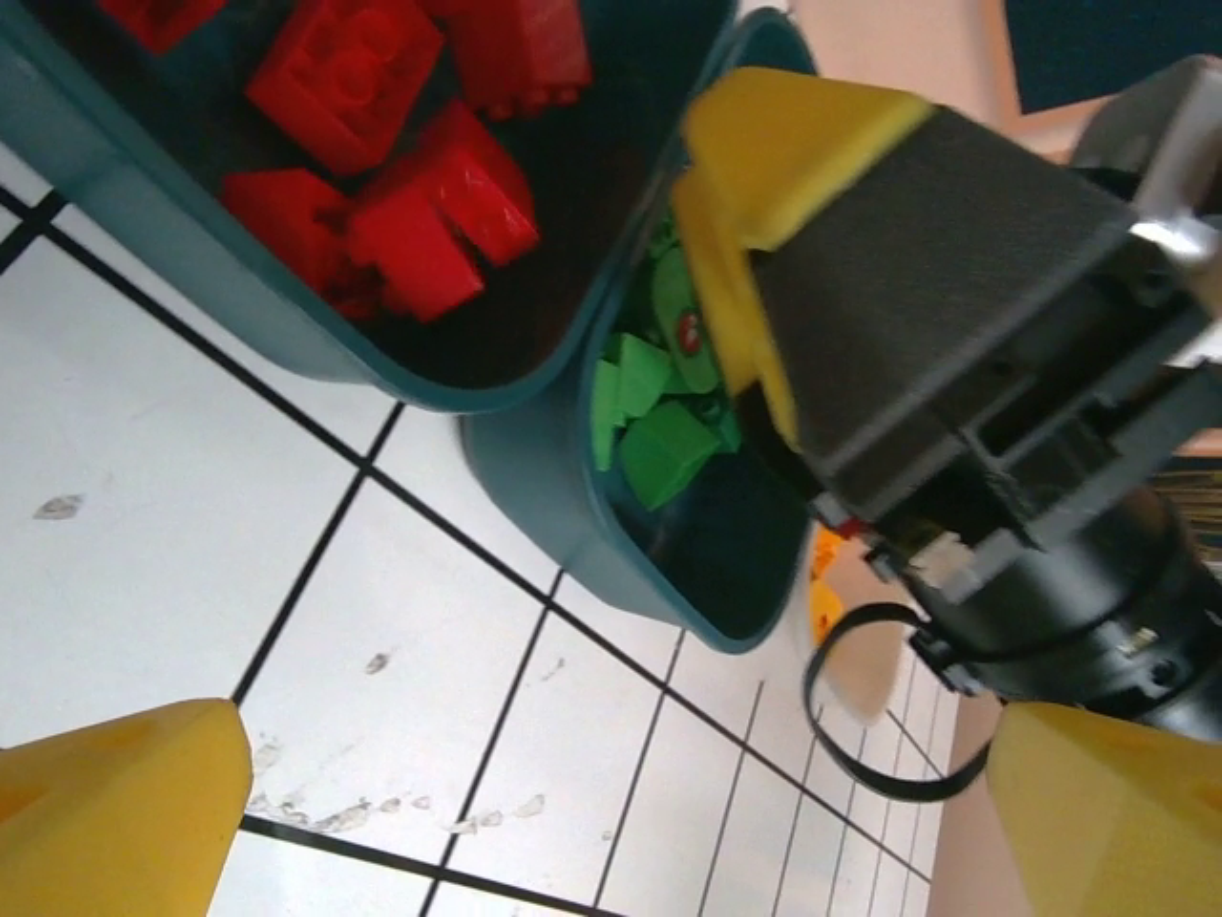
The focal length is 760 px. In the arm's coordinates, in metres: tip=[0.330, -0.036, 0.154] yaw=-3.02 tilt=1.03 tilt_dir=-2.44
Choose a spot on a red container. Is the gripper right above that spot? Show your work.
Red container: pixel (115, 182)
Going straight down, the gripper lands at: (127, 615)
Offset right in the picture ~ -0.021 m
Offset up in the picture ~ 0.086 m
Picture right, in the arm's axes = (cos(yaw), sin(yaw)) = (cos(-3.02), sin(-3.02)) = (-0.993, -0.121)
Picture up, in the arm's axes = (-sin(yaw), cos(yaw)) = (0.121, -0.993)
Move = offset right * picture right + offset up * picture up = -0.021 * (-0.993, -0.121) + 0.086 * (0.121, -0.993) = (0.031, -0.083) m
New position = tip + move = (0.330, -0.036) + (0.031, -0.083) = (0.361, -0.119) m
Distance to move = sqrt(0.031**2 + (-0.083)**2) = 0.089 m
Lined up (within 0.02 m)? 0.089 >= 0.02, so no
